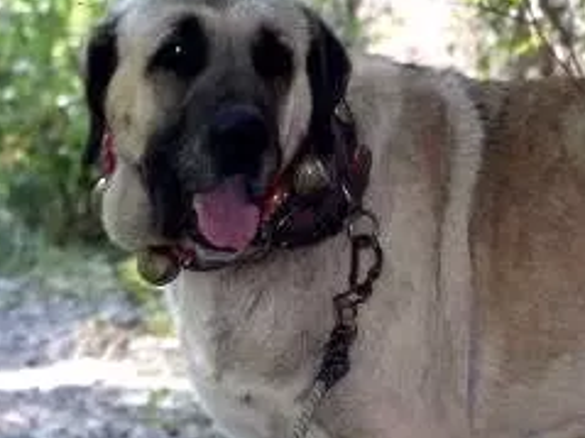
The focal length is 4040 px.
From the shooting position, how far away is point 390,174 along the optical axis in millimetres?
7500

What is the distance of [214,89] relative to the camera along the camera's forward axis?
7.17 meters

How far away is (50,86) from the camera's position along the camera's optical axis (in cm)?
1907

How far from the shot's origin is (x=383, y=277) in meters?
7.34

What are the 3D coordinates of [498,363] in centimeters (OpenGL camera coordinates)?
(38, -27, -753)

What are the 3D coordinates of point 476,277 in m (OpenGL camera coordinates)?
(0.34, -0.11, -7.52)

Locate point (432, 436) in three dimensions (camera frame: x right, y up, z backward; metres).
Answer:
(0.25, -0.39, -7.23)

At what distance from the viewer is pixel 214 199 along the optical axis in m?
7.13

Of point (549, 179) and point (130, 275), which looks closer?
point (549, 179)

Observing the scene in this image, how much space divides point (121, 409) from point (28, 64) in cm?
512

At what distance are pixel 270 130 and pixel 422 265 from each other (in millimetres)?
457

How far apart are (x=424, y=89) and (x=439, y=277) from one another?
51cm

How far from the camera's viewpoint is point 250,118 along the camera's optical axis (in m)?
7.08

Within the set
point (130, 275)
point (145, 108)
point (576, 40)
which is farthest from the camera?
point (130, 275)

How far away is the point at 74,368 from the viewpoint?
1558 cm

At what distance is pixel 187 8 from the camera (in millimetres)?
7321

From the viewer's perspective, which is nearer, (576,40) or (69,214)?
(576,40)

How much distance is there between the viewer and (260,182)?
7124 mm

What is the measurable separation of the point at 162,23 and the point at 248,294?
522 millimetres

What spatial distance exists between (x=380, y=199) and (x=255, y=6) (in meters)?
0.43

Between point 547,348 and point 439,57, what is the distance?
1109cm

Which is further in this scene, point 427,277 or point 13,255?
point 13,255

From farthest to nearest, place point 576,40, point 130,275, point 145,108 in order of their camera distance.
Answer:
point 130,275 → point 576,40 → point 145,108
